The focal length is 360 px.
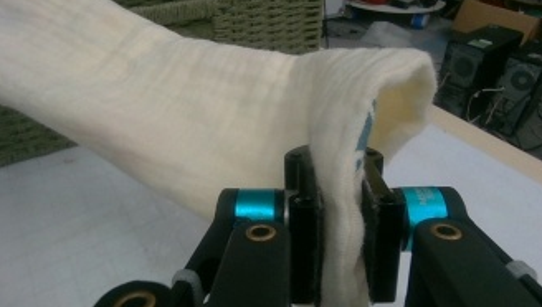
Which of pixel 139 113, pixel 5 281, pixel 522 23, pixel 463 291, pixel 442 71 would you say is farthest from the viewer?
pixel 522 23

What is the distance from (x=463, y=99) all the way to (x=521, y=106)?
0.746ft

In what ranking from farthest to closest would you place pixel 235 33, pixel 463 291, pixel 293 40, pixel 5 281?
pixel 293 40, pixel 235 33, pixel 5 281, pixel 463 291

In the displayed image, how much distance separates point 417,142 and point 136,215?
28.8 centimetres

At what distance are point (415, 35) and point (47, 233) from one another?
9.154ft

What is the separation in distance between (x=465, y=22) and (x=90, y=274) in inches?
107.40

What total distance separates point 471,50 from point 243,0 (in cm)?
137.4

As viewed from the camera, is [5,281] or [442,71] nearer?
[5,281]

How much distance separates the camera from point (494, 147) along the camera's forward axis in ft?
1.34

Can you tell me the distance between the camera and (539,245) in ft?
0.89

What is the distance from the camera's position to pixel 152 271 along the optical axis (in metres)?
0.26

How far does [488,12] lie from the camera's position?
2232mm

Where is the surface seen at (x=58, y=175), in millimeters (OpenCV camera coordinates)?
(-192, 20, 336)

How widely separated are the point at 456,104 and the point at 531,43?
42.6cm

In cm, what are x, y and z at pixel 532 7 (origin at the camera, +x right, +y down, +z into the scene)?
(169.2, -94.7, 222.4)

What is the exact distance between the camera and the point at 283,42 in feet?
1.47

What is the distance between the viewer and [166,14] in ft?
1.18

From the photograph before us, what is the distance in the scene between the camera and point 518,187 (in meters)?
0.33

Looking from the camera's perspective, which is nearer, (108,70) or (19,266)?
(108,70)

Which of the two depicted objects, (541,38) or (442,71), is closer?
(442,71)

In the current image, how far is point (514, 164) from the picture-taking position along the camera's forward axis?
0.38 metres

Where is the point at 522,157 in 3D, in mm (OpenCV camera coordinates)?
(291, 5, 394)

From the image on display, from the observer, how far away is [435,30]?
8.846 ft
